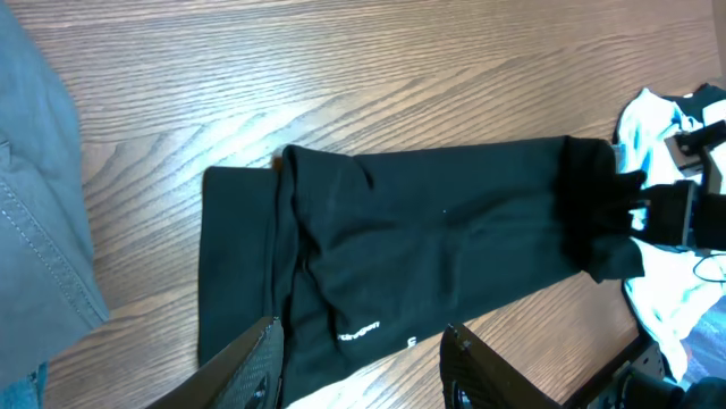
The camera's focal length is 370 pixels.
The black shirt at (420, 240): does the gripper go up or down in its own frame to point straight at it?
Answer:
Down
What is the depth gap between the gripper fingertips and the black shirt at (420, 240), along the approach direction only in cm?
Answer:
26.1 cm
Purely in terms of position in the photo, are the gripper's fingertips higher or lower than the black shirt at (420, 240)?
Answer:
Lower
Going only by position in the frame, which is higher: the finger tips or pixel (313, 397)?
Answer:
The finger tips
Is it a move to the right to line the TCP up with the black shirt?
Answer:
Yes
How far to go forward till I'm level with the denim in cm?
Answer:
10.7 cm
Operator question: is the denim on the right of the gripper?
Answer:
No
